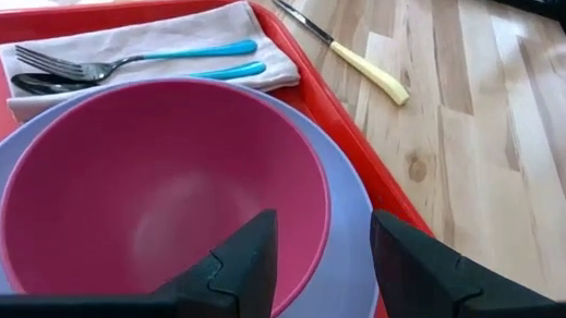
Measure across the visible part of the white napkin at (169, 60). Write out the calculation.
Physical size ≈ 23.3 cm
Opposite edges: (9, 89), (272, 42)
Size in the image = √((272 − 9)² + (89 − 42)²) = 267 px
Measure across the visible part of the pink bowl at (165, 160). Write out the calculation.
Physical size ≈ 15.0 cm
Opposite edges: (11, 176), (328, 207)
Size in the image = √((328 − 11)² + (207 − 176)²) = 319 px
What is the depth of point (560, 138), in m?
0.41
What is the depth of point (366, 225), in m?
0.24
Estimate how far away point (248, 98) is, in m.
0.22
